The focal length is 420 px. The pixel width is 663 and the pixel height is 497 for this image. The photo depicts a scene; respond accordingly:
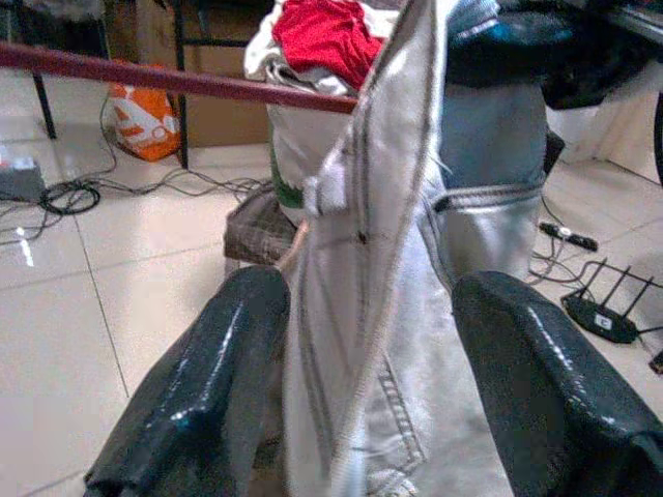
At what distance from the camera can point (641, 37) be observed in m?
0.18

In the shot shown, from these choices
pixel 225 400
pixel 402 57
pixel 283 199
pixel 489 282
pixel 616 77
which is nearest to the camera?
pixel 225 400

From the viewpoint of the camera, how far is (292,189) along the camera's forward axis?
0.73m

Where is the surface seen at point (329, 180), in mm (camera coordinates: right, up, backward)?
(-1, 28, -173)

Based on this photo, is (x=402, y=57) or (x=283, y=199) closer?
(x=402, y=57)

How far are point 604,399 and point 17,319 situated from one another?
1181mm

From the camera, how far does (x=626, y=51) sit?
18.0cm

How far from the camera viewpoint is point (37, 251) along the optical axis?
1.12m

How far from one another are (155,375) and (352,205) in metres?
0.11

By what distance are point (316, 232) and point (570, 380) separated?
128 millimetres

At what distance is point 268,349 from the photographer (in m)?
0.08

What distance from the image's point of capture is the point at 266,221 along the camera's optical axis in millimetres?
769

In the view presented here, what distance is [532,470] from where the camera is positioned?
67 mm

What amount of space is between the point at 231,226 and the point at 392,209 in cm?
64.8

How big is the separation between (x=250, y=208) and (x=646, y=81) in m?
0.67

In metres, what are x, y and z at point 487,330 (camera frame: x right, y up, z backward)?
(0.031, -0.017, -0.085)

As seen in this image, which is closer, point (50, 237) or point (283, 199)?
point (283, 199)

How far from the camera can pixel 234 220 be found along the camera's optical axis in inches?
30.09

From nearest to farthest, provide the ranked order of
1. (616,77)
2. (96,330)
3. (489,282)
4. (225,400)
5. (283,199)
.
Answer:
(225,400), (489,282), (616,77), (283,199), (96,330)

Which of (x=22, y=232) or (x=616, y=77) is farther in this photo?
(x=22, y=232)

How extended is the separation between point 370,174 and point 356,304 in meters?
0.05

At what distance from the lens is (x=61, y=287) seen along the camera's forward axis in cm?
104.5

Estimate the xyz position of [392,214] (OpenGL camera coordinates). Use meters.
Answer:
(0.020, 0.011, -0.142)
